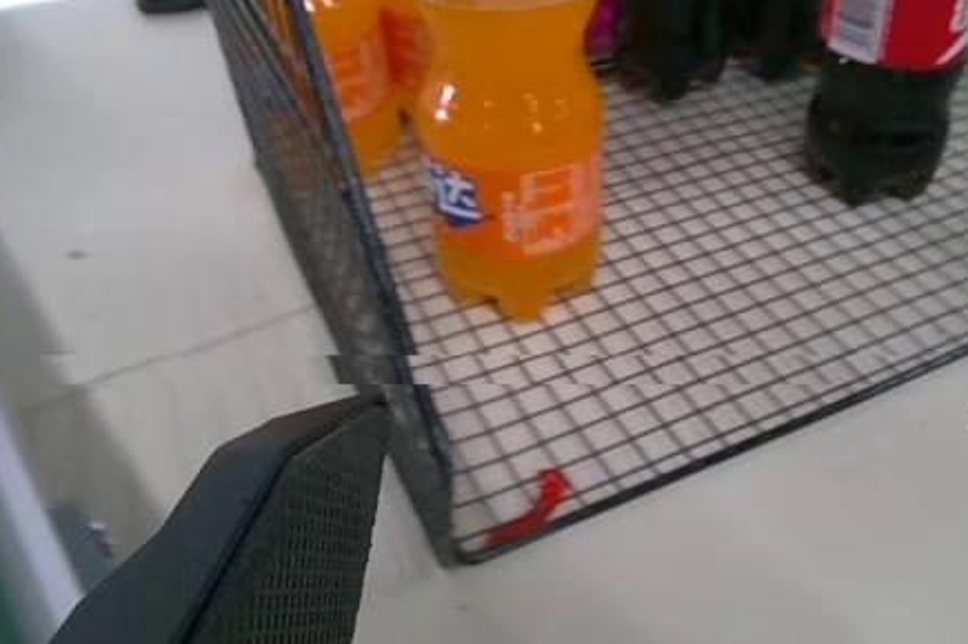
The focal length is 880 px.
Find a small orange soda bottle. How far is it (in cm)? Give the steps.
Pixel: (509, 63)
Edges: (427, 69), (587, 64)
Size in pixels = sqrt((587 - 427)^2 + (69 - 64)^2) = 160 px
Real size: about 5.1 cm
Depth = focal length * real size / size in pixels = 880 * 5.1 / 160 = 28.1 cm
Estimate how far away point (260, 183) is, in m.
0.38
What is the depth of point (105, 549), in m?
0.17
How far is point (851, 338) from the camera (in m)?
0.31
